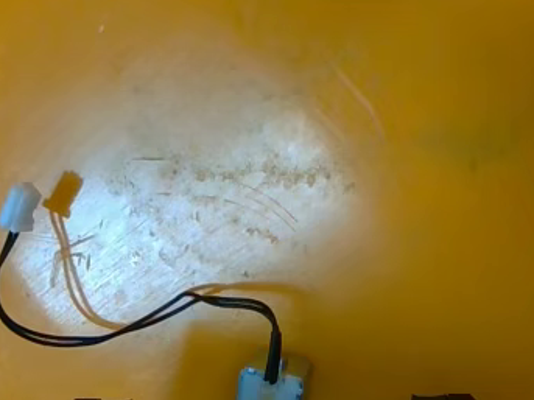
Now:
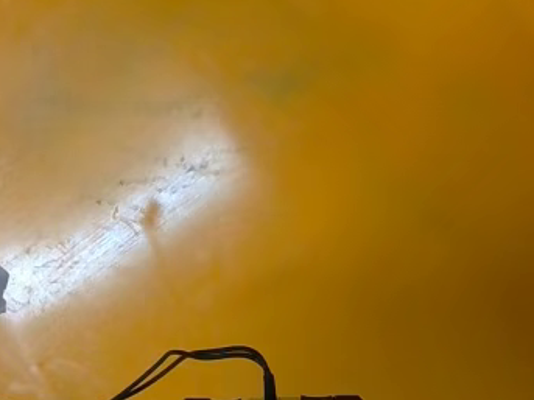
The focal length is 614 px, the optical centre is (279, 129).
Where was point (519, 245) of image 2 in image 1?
out of view
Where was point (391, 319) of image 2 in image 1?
out of view
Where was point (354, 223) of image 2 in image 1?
out of view
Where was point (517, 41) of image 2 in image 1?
out of view
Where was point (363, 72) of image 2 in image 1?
out of view
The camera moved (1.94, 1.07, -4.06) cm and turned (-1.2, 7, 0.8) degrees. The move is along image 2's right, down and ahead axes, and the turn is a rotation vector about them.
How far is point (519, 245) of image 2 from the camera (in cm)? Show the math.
Match in image 1: out of view, so can't triangulate
Estimated depth ≈ 14.5 cm
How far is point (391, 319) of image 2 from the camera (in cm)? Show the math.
Match in image 1: out of view, so can't triangulate
Estimated depth ≈ 14.9 cm
